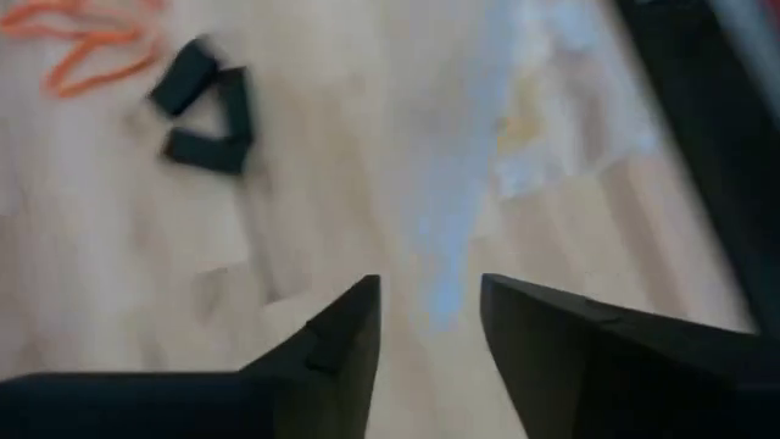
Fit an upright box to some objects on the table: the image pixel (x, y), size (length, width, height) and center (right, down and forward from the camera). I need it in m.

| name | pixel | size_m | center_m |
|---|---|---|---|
| black plastic part | [194, 68] | [0.049, 0.025, 0.020] | [-0.132, -0.089, 0.259] |

